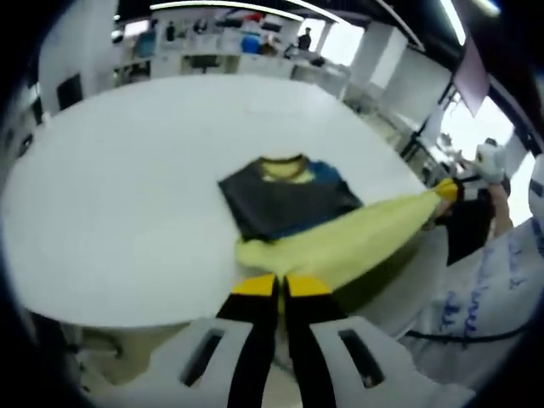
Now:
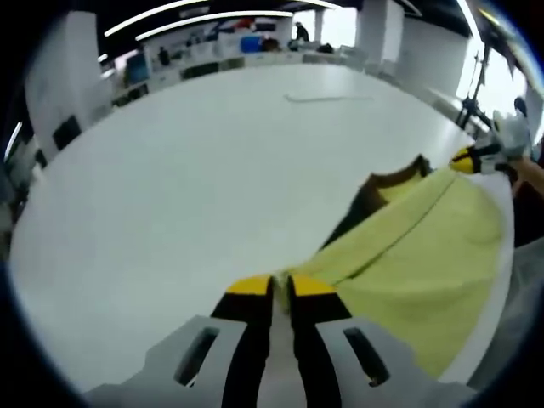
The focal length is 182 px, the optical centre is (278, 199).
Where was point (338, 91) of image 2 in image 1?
[287, 110]
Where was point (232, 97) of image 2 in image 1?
[215, 103]
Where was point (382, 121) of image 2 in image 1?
[301, 135]
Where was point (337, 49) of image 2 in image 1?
[327, 64]
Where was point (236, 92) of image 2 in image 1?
[219, 99]
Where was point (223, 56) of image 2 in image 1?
[223, 50]
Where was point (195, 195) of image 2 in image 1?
[187, 152]
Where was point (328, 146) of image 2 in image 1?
[252, 143]
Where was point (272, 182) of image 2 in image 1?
[220, 153]
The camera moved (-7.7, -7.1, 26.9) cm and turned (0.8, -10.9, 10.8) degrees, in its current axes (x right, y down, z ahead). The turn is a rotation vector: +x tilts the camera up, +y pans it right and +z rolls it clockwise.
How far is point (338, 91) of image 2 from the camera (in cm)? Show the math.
Match in image 1: (287, 110)
Lens distortion: too large to triangulate
Depth ≈ 45.1 cm
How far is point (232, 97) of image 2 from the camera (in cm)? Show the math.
Match in image 1: (215, 103)
Lens distortion: too large to triangulate
Depth ≈ 39.6 cm
